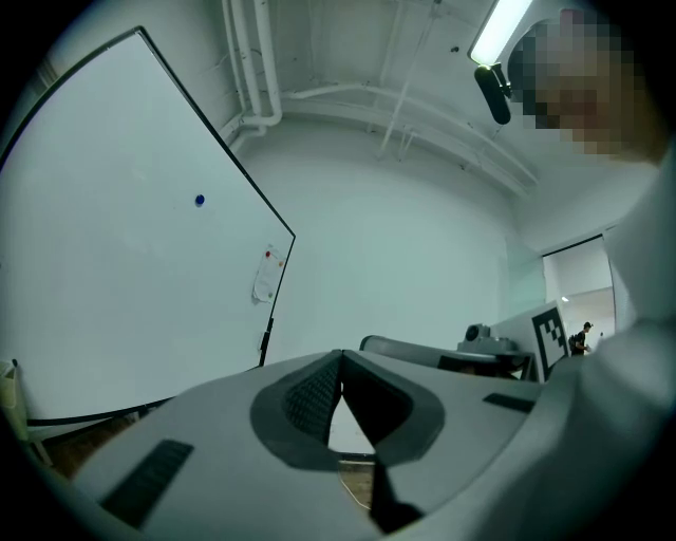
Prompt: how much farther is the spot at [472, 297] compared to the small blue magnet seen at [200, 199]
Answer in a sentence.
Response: The distance from the camera to the spot at [472, 297] exceeds that to the small blue magnet seen at [200, 199] by 36.9in.

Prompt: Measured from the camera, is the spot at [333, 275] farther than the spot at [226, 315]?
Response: yes

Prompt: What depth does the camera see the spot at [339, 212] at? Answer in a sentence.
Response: The spot at [339, 212] appears at a camera distance of 53.8in.

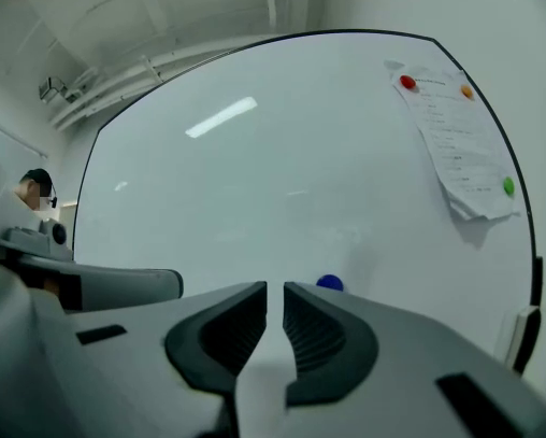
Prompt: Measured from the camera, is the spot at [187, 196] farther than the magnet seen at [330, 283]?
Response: yes

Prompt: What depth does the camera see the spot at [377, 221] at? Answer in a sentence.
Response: The spot at [377, 221] appears at a camera distance of 6.7in.

